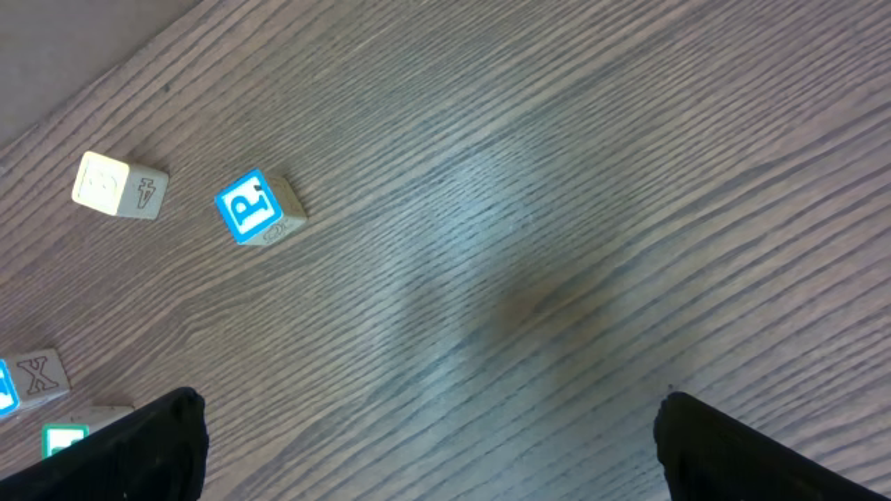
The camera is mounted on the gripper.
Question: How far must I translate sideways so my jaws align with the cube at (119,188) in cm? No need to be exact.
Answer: Left by 18 centimeters.

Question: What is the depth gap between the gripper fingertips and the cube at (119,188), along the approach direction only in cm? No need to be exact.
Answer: About 16 centimeters.

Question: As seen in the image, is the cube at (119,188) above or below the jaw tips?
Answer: Above.

